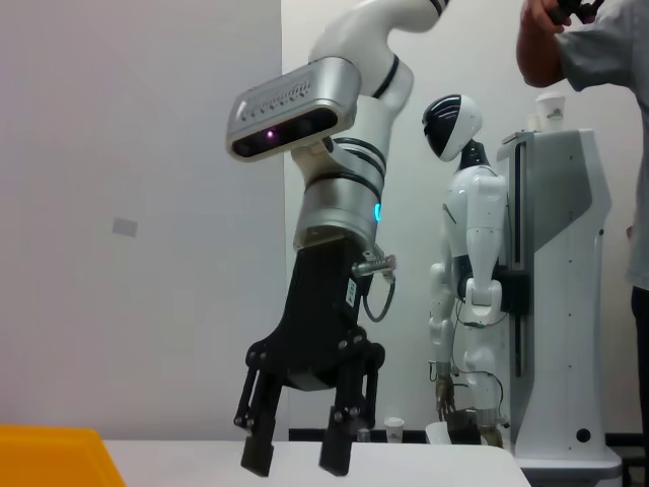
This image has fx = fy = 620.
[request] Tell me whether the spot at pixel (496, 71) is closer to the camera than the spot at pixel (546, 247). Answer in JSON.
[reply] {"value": false}
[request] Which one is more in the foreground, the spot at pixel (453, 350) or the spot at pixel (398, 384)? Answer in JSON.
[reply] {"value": "spot at pixel (453, 350)"}
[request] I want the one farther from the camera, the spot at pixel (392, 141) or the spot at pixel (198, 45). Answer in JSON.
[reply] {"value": "spot at pixel (392, 141)"}
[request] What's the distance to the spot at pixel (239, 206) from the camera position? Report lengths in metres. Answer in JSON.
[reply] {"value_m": 0.79}
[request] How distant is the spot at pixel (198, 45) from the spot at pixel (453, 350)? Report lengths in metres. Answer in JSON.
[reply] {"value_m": 1.91}
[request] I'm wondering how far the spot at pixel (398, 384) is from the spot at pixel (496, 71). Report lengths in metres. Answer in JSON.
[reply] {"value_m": 1.47}
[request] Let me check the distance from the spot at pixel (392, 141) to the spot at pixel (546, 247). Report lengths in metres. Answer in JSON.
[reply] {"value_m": 1.04}
